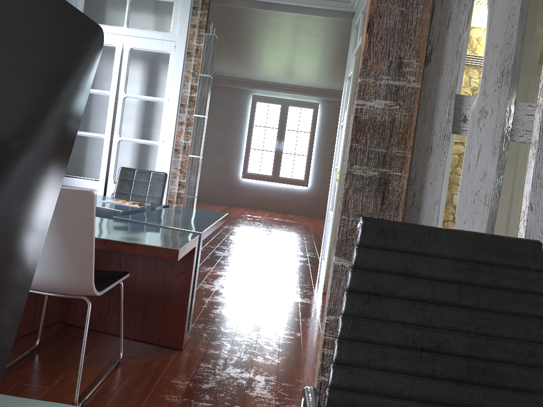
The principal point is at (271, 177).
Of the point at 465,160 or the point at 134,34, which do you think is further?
the point at 134,34

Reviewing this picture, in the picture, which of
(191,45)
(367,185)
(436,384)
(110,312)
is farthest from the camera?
(191,45)

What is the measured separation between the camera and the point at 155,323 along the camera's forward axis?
8.82ft

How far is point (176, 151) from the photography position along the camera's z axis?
4622 mm

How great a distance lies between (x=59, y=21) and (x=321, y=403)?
1.33 metres

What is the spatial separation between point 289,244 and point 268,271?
1.85 metres

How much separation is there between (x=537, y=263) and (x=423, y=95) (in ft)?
1.85

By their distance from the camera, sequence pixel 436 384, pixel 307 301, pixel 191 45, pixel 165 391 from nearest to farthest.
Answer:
pixel 436 384 → pixel 165 391 → pixel 307 301 → pixel 191 45

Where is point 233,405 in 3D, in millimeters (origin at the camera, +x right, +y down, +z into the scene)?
(-176, 1042, 2145)

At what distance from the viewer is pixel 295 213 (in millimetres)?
11155

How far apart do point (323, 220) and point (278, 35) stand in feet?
16.0

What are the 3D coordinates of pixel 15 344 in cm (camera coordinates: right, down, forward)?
(-134, 88, 246)

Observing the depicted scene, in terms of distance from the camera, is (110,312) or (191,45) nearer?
(110,312)

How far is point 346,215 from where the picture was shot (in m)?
1.36

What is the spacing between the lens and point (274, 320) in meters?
3.37

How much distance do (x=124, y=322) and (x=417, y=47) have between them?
2.24 meters

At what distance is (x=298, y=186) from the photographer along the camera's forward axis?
1114 cm

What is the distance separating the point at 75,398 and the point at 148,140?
3377 mm

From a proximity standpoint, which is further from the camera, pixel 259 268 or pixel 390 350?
pixel 259 268

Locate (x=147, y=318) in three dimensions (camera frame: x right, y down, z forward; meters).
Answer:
(-0.71, 0.81, 2.70)

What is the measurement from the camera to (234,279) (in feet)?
14.4

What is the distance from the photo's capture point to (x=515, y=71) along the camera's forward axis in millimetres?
1379

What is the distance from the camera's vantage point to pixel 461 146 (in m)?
4.84
